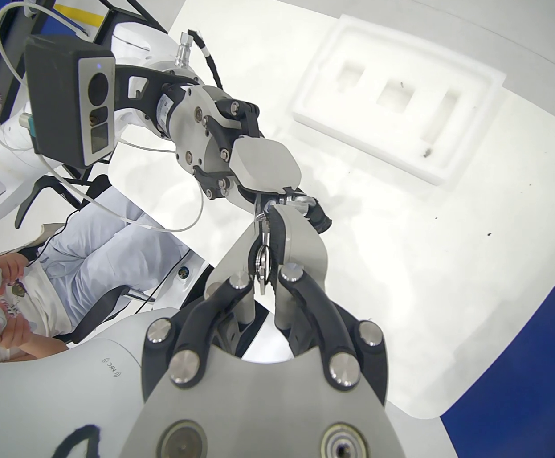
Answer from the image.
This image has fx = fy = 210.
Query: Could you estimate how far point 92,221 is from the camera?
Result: 65.8 cm
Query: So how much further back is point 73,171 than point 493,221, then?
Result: 52.5 cm
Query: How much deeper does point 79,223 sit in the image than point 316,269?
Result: 55.9 cm
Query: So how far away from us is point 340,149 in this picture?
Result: 42.3 cm
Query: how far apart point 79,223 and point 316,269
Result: 87.2 cm
